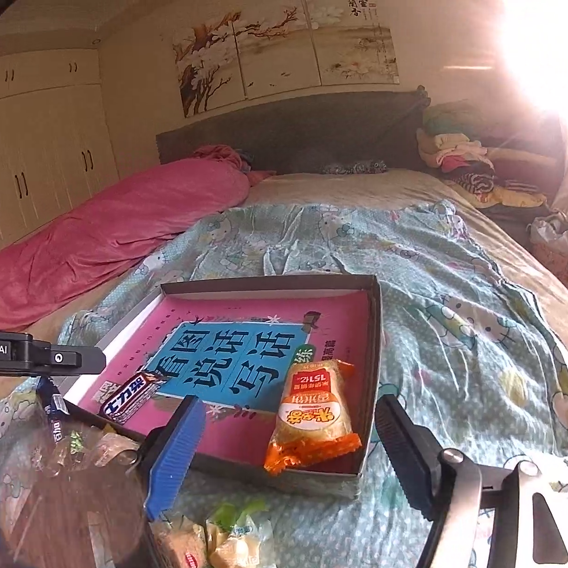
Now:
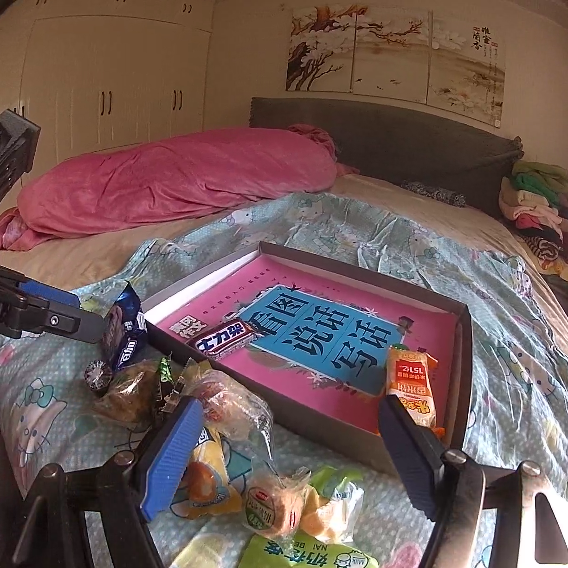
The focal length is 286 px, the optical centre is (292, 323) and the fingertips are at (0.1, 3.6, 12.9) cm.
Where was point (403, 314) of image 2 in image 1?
[309, 309]
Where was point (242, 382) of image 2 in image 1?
[135, 438]
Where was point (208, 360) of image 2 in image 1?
[109, 423]
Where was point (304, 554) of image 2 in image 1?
out of view
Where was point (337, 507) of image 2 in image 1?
[239, 543]
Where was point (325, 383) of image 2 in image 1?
[224, 413]
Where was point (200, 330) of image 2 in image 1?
[113, 393]
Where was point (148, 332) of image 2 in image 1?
[69, 410]
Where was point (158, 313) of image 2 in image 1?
[79, 387]
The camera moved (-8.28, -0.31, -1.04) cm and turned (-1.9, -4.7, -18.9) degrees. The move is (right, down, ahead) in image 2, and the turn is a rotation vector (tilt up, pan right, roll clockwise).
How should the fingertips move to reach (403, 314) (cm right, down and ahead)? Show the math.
In image 1: (309, 309)
Lens distortion: too large to triangulate
Estimated depth ≈ 32.0 cm
Right of the camera ≈ 13.2 cm
Down from the camera ≈ -1.1 cm
From the fingertips = (right, down, depth) − fingertips = (13.2, -1.1, 32.0) − (0.1, 3.6, 12.9) = (13.1, -4.7, 19.1) cm
Would the fingertips close on that exact spot? no
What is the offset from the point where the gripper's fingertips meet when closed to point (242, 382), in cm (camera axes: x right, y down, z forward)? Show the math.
In image 1: (135, 438)
Lens distortion: too large to triangulate
Estimated depth ≈ 19.2 cm
Right of the camera = (x − centre x) × depth / focal length = (242 − 292) × 19.2 / 286 = -3.4 cm
Down from the camera = (y − centre y) × depth / focal length = (382 − 323) × 19.2 / 286 = 4.0 cm
From the fingertips = (right, down, depth) − fingertips = (-3.4, 4.0, 19.2) − (0.1, 3.6, 12.9) = (-3.5, 0.4, 6.3) cm
Would the fingertips close on that exact spot? no
